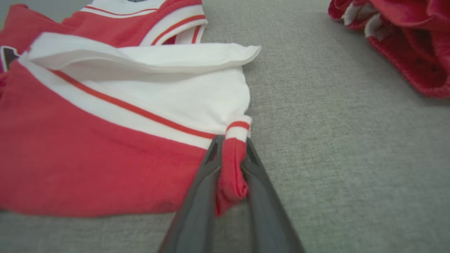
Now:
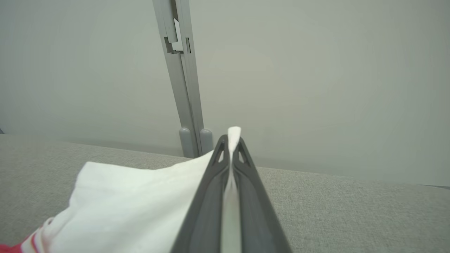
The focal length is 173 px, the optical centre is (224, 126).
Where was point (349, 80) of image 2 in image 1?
out of view
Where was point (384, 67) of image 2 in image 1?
out of view
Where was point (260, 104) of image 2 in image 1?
out of view
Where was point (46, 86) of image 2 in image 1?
out of view
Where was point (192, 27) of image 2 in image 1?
out of view
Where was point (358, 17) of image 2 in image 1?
out of view
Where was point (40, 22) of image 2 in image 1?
out of view
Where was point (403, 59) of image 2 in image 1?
out of view
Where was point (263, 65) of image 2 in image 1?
out of view
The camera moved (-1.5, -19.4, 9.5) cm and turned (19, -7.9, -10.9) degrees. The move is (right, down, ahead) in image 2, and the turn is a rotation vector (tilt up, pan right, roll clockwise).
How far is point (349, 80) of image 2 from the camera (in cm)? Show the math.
Match in image 1: out of view, so can't triangulate
Depth by eye ≈ 40.0 cm
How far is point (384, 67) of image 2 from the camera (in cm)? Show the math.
Match in image 1: out of view, so can't triangulate
Depth by eye ≈ 37.2 cm
